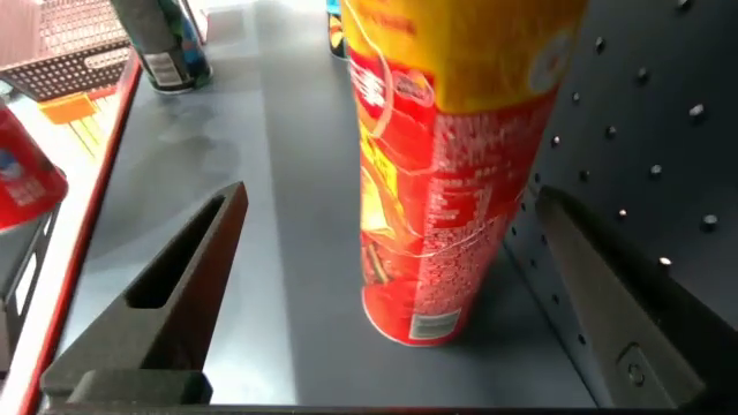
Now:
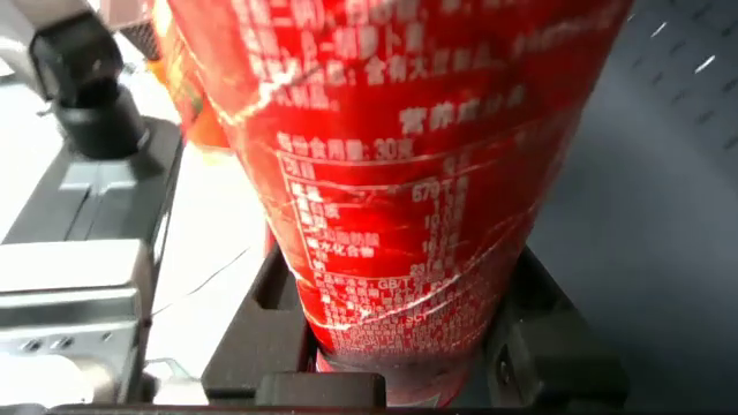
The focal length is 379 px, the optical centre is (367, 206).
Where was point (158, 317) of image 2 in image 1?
[15, 368]
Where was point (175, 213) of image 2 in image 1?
[49, 258]
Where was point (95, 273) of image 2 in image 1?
out of view
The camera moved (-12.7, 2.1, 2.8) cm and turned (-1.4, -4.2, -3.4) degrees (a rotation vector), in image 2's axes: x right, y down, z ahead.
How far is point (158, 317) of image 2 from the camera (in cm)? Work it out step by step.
Match in image 1: (15, 368)
Lens distortion: small
With the camera's turn undone = (15, 368) rotated by (1.4, 4.2, 3.4) degrees = (58, 329)
Parallax in x = 58 - 158 = -100 px
Pixels from centre = 58 - 367 = -309 px
Depth = (focal length × move right - pixels from centre × move ahead) / parallax = (379 × (-12.7) - (-309) × 2.8) / (-100) = (-4813.3 - (-865.2)) / (-100) = -3948.1 / (-100) = 39.5 cm
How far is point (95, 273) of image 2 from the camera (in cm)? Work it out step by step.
Match in image 1: out of view, so can't triangulate
Depth by eye ≈ 36.1 cm
